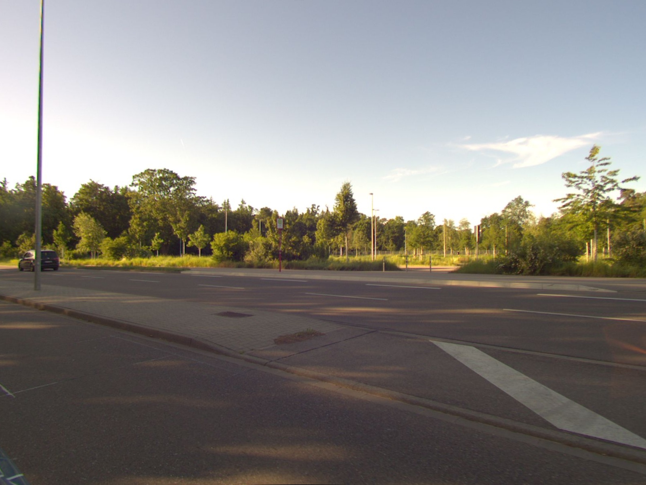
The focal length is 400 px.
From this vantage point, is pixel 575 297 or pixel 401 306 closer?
pixel 401 306

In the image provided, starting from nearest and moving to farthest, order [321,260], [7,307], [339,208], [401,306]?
[401,306] < [7,307] < [339,208] < [321,260]

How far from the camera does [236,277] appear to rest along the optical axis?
842 inches

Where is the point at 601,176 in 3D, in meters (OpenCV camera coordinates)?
(13.46, -3.13, 20.29)

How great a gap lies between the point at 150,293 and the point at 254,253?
19.5 metres

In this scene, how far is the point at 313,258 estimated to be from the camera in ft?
103

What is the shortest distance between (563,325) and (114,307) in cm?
969

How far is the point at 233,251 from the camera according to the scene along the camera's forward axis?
3440cm

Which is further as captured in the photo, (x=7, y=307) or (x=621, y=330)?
(x=7, y=307)

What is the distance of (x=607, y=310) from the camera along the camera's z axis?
29.9 ft

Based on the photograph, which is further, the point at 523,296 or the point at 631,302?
the point at 523,296

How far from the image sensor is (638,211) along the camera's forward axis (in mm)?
19962

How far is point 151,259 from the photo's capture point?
138 ft

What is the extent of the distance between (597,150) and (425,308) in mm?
16663

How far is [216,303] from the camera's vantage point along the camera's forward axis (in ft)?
36.7

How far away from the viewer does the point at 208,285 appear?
16596 mm

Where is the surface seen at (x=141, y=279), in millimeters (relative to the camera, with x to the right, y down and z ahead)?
(-10046, 1959, 21820)

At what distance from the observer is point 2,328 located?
25.7 feet

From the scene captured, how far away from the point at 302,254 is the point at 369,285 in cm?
1748

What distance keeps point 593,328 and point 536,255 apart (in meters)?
15.5

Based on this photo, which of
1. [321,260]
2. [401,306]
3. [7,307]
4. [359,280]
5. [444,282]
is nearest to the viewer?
[401,306]

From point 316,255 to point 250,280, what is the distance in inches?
496

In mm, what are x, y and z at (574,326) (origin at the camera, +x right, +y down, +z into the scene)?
(4474, 1457, 7446)
